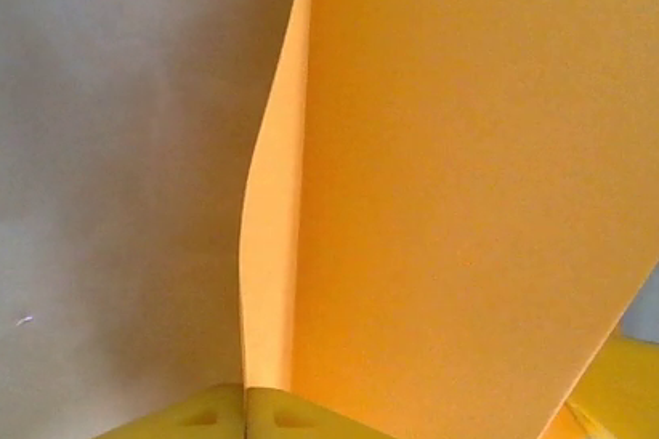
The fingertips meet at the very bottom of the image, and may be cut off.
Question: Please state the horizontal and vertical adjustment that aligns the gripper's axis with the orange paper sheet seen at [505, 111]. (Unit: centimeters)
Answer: right by 4 cm; up by 4 cm

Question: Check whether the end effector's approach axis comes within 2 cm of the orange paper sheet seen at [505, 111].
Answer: no

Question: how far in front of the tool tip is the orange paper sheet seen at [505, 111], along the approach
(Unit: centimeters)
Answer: ~3 cm

